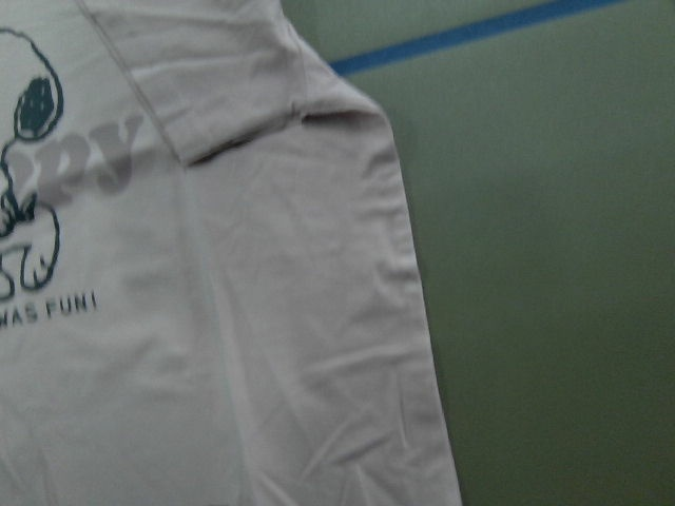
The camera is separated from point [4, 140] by 0.293 m.
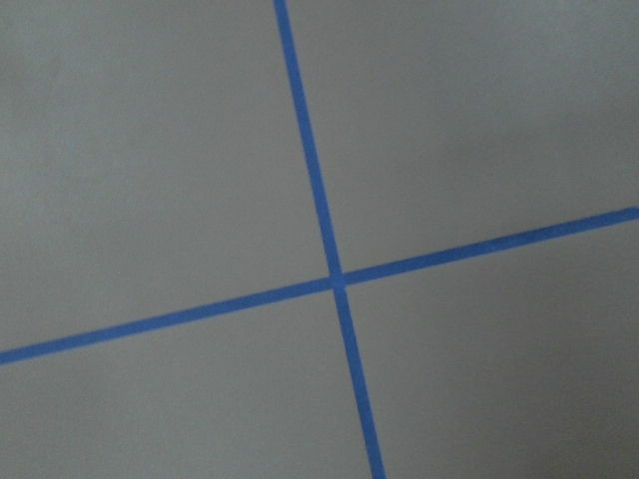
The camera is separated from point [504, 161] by 0.359 m.
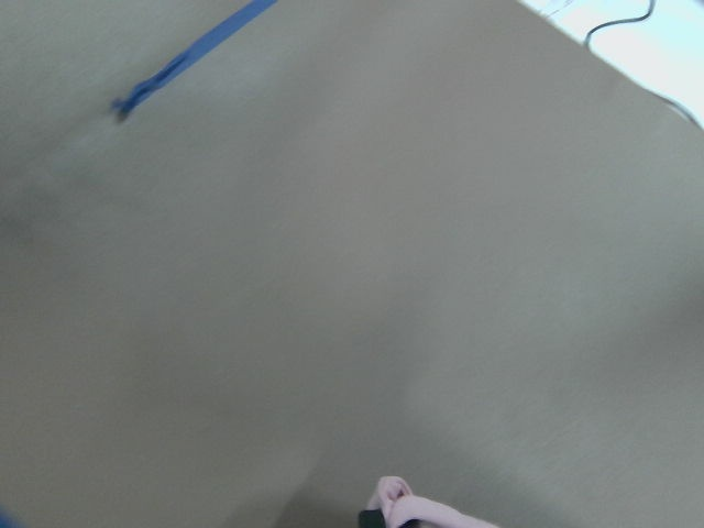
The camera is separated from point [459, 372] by 0.249 m.
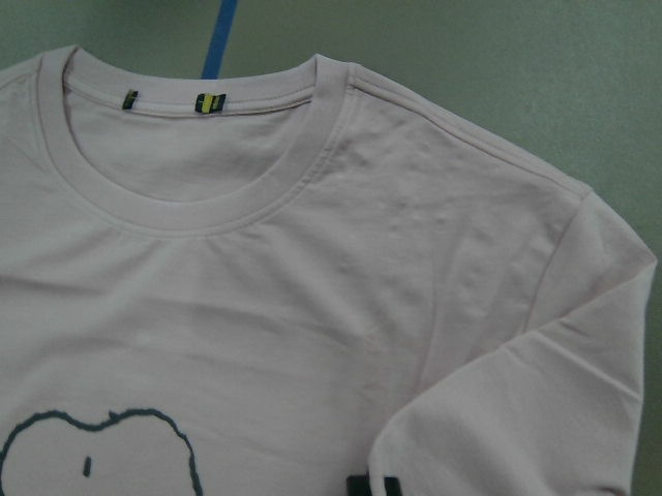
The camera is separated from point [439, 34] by 0.256 m.
